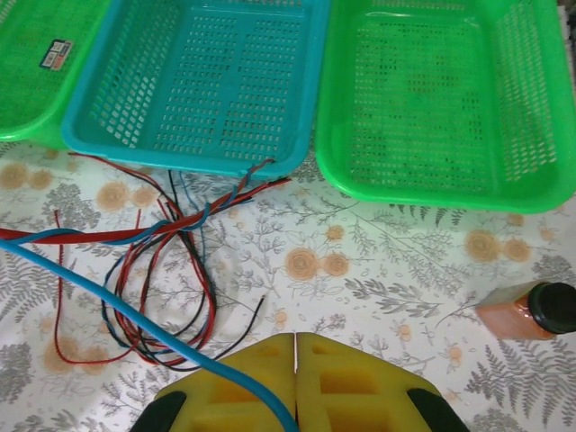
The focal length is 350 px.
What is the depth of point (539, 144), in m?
0.385
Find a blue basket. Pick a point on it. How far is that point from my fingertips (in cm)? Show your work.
Where the fingertips would meet: pixel (295, 349), depth ≈ 9.3 cm
Blue basket: pixel (202, 85), depth ≈ 50.1 cm
Ahead = object depth − fingertip depth = 50.1 − 9.3 = 40.8 cm
Right of the fingertips ≈ -12.7 cm
Down from the fingertips ≈ -22.1 cm
Distance = √(ahead² + right² + down²) = √(40.8² + (-12.7)² + (-22.1)²) = 48.1 cm
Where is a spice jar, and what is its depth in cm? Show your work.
Position in the image: (536, 310)
Edge pixels: (526, 283), (526, 338)
Size in pixels = 338 − 283 = 55 px
Physical size ≈ 5.1 cm
Distance from the camera = focal length × physical size ÷ size in pixels = 350 × 5.1 ÷ 55 = 32.5 cm
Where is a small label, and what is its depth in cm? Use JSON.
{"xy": [55, 58], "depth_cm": 52.4}
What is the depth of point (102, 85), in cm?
40.3
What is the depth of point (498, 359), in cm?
37.8
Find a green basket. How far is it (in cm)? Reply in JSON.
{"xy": [446, 110], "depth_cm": 47.4}
